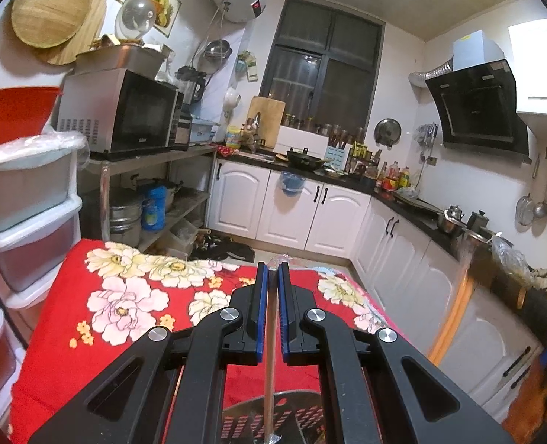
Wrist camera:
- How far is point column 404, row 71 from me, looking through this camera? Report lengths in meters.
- Around 1.782m.
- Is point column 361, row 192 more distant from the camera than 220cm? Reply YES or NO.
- NO
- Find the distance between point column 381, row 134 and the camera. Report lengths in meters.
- Maybe 2.002m.
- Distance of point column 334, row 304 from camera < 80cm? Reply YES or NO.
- YES
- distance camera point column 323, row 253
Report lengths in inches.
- About 74.8in from the camera.
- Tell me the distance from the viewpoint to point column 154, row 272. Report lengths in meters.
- That's 0.453m.
